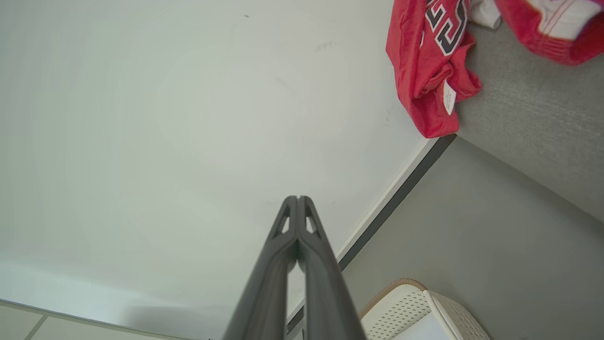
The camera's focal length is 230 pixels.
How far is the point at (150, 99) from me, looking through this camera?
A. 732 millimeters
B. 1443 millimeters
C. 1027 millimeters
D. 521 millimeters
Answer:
D. 521 millimeters
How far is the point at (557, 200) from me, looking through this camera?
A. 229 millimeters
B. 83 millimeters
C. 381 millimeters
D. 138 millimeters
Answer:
C. 381 millimeters
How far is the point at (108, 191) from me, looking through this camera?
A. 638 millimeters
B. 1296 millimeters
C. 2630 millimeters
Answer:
A. 638 millimeters
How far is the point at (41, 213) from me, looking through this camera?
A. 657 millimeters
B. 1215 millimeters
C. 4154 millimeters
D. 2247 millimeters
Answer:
A. 657 millimeters
